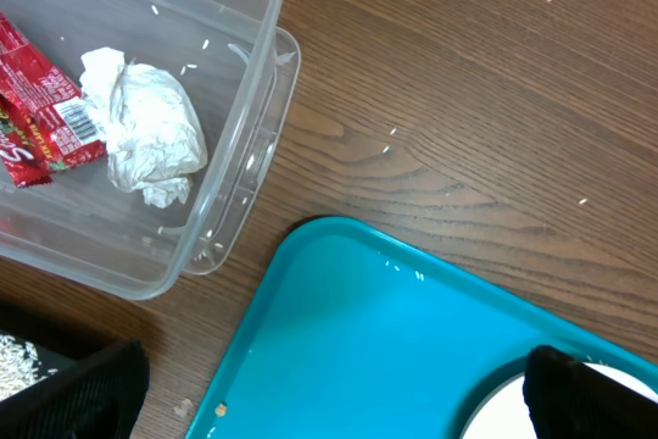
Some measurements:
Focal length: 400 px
What's the planar correction from the current tool axis to the red wrapper at (28,98)? In inches, please. Use signs: + is right and down.
[-7.4, -1.4]
If the end effector travels 5 in straight along where it's pointed, does it stop short of the red wrapper at (28,98)?
yes
